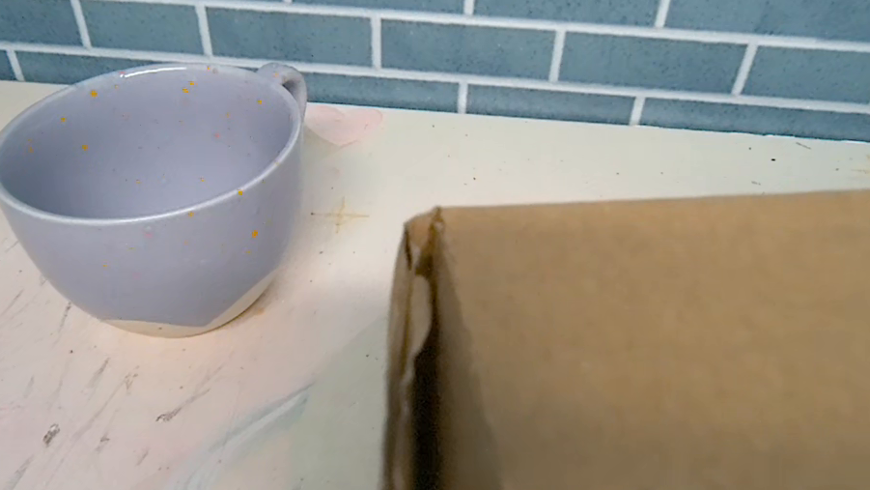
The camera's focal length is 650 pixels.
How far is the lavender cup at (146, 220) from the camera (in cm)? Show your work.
True size ≈ 12.2 cm
Endpoints: (146, 67), (146, 332)
Apparent size = 332 - 67 = 265 px
Distance from the camera = focal length · true size / apparent size = 650 · 12.2 / 265 = 29.9 cm
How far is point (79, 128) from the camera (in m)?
0.298
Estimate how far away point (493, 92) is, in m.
0.478
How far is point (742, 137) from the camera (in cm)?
42.9
